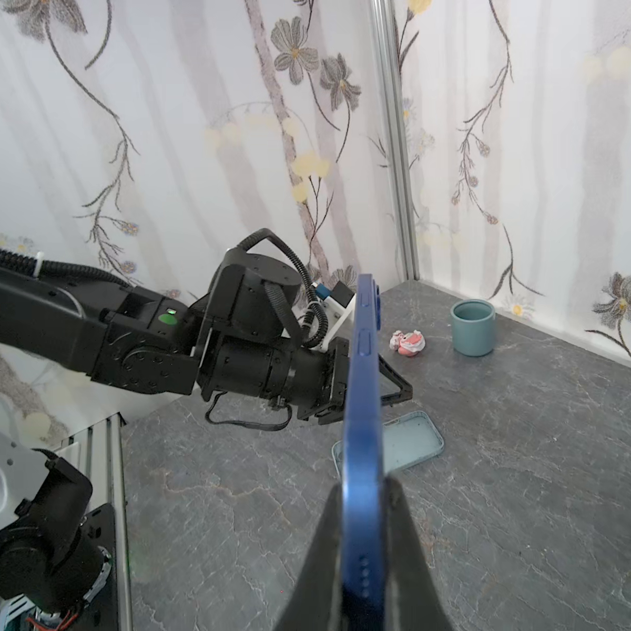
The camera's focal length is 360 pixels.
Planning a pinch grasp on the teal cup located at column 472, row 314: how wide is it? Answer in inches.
2.9 inches
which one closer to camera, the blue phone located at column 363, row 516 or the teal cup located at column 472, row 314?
the blue phone
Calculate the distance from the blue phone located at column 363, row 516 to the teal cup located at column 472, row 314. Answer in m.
0.626 metres
